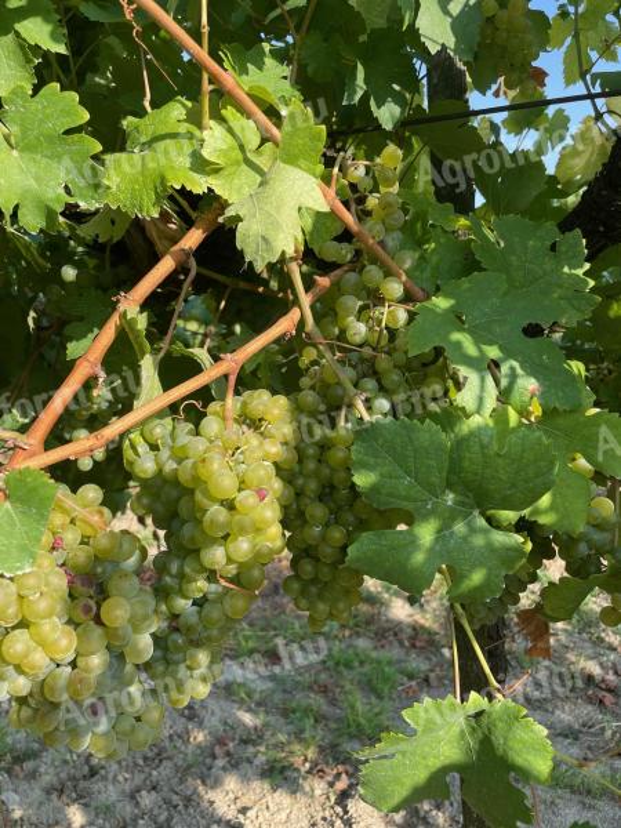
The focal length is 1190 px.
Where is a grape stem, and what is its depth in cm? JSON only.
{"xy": [182, 387], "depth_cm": 68.1}
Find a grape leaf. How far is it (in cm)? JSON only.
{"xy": [445, 501], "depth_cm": 70.6}
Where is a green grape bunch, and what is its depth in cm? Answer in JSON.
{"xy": [211, 527], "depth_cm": 68.2}
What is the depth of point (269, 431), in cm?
73.0
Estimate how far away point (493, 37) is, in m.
0.947
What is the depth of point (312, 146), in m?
0.714
